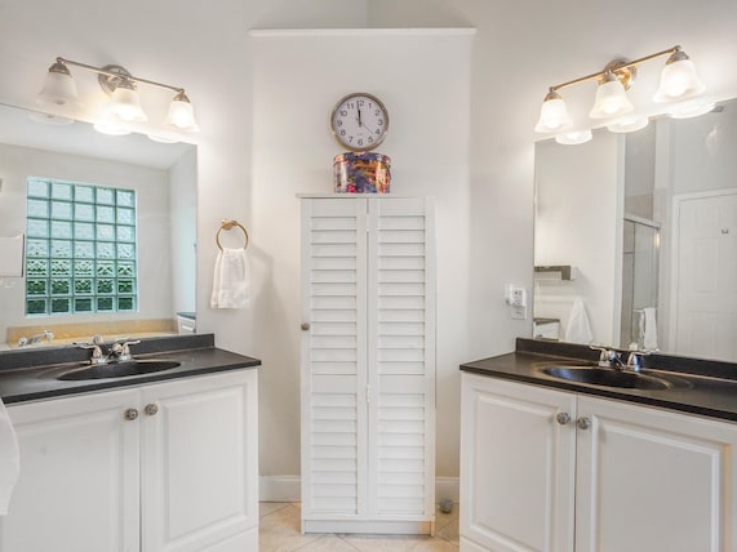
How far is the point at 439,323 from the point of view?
227cm

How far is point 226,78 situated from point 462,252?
1602mm

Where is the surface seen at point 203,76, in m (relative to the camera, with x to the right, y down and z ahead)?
(-0.87, -1.05, 2.16)

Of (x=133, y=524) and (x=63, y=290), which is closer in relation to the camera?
(x=133, y=524)

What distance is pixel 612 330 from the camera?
5.95 ft

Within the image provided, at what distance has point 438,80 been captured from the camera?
87.9 inches

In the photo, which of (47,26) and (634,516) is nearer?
(634,516)

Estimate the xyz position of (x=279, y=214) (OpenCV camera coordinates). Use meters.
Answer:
(-0.49, -0.34, 2.27)

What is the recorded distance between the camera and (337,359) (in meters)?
1.93

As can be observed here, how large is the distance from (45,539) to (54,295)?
37.5 inches

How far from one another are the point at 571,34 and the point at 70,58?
2312 millimetres

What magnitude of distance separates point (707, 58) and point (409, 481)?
219 centimetres

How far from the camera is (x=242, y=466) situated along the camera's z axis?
1772mm

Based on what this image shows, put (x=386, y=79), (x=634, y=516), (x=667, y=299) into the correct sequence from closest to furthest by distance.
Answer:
(x=634, y=516), (x=667, y=299), (x=386, y=79)

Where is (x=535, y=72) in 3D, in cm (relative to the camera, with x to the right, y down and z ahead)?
(86, -104, 206)

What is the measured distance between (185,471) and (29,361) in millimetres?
781

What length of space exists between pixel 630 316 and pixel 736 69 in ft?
3.36

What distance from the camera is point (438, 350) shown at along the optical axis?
2.27 metres

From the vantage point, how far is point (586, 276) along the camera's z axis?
1.91m

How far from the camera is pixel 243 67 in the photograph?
7.38 ft

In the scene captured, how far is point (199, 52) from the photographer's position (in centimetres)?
215

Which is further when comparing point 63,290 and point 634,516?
point 63,290

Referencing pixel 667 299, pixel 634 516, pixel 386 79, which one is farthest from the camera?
pixel 386 79
